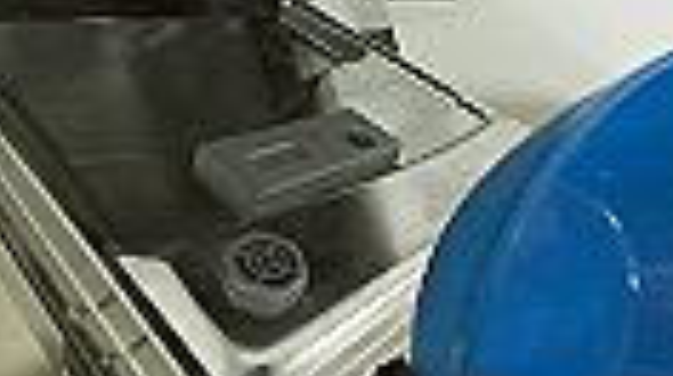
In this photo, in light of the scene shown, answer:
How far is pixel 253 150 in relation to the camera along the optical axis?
434 mm

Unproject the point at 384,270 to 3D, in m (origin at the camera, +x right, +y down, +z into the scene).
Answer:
(0.033, 0.057, 0.363)

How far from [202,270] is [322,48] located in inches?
19.85

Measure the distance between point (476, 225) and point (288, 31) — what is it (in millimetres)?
658

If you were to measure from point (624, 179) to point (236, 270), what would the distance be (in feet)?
0.687

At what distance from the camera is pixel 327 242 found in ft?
1.223

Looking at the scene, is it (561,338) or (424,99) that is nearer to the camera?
(561,338)

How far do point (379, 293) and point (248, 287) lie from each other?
9.1cm

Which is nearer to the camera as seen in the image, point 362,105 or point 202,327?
point 202,327

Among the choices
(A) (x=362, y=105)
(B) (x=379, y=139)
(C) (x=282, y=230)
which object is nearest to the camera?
(C) (x=282, y=230)

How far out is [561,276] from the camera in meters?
0.193

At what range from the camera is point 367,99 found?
657mm

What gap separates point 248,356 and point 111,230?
5.04 inches

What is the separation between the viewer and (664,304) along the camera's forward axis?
204 mm

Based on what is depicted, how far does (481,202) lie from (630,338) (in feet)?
0.332

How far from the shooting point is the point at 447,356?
14.6 centimetres

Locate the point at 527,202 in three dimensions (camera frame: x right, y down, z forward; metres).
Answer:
(0.048, 0.003, 0.131)

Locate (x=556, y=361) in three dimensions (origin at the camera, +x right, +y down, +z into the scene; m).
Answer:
(0.078, 0.062, 0.191)

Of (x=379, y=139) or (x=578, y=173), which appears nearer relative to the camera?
(x=578, y=173)

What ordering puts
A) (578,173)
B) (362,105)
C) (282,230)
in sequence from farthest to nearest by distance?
(362,105)
(282,230)
(578,173)

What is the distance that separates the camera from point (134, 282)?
0.300m

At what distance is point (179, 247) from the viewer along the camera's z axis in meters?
0.337

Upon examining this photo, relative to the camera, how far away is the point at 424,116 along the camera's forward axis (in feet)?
2.159
